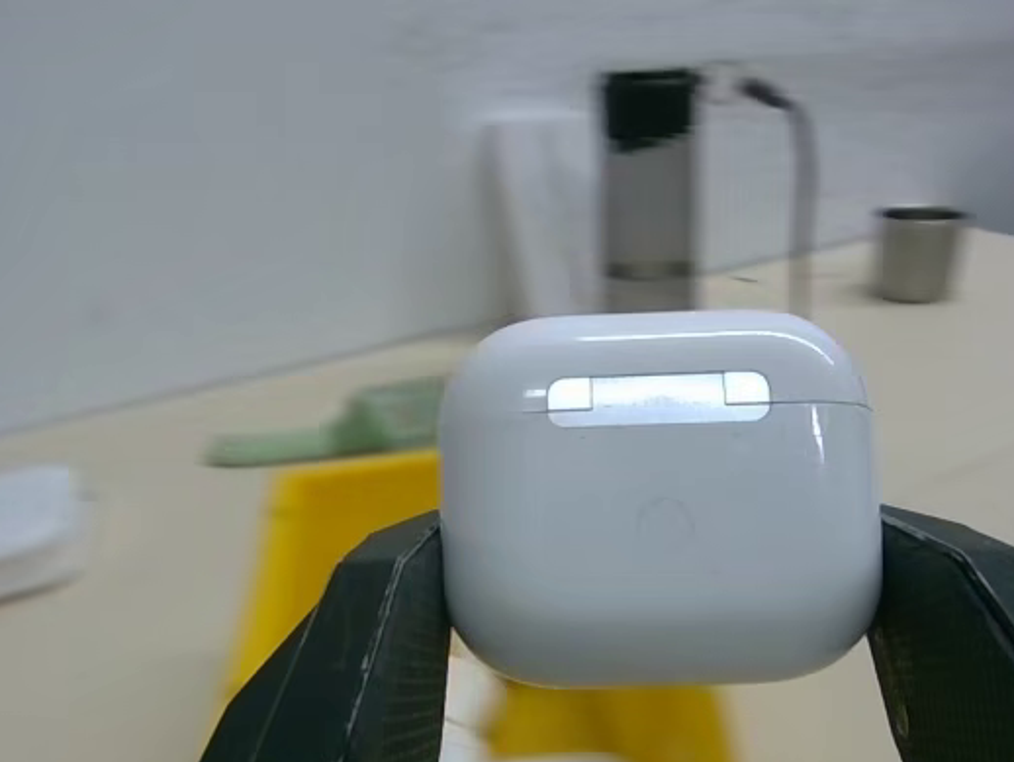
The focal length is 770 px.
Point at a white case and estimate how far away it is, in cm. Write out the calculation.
Position in the image: (660, 498)
Edges: (440, 506), (876, 492)
Apparent size = sqrt((876 - 440)^2 + (506 - 492)^2) = 436 px
Physical size ≈ 5.2 cm
Distance = focal length * physical size / apparent size = 770 * 5.2 / 436 = 9.2 cm
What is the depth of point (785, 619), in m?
0.09
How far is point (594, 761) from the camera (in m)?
0.26
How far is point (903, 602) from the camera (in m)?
0.09
